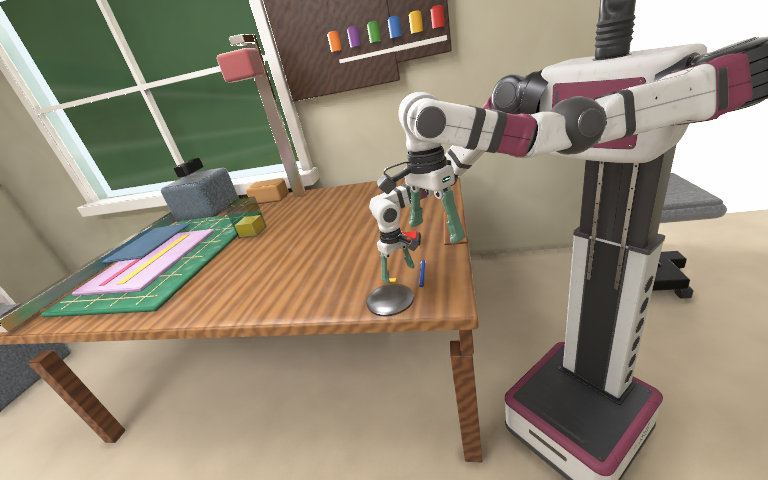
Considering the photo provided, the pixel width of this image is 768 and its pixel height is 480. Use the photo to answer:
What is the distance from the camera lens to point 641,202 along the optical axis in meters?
0.877

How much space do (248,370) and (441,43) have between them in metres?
2.203

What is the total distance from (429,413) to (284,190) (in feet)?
5.252

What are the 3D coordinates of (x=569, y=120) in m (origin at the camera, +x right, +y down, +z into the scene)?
(0.274, -0.177, 0.499)

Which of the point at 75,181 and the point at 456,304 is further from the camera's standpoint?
the point at 75,181

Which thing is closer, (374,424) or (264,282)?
(264,282)

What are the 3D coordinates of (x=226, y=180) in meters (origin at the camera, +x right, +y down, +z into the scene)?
(-1.079, -0.407, 2.309)

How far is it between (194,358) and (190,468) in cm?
78.9

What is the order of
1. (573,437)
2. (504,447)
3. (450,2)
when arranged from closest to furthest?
(573,437)
(504,447)
(450,2)

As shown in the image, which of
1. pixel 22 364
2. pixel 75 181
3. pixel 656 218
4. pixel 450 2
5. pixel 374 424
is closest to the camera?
pixel 656 218

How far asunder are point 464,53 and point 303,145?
117.0 cm

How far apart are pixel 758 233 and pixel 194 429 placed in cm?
360.7

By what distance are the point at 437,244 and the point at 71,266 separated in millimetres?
3929

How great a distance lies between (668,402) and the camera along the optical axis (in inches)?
55.08

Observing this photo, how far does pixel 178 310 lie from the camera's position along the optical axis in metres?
1.293

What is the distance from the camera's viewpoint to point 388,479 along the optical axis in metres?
1.346

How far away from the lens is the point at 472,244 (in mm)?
2586

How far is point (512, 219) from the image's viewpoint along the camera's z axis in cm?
243.7

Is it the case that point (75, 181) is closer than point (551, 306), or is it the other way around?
point (551, 306)

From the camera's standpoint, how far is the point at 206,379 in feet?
6.605

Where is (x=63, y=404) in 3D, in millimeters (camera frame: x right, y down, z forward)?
(-1956, 1004, 2059)

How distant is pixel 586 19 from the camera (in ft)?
5.947

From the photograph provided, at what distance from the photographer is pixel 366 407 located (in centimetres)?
164.6
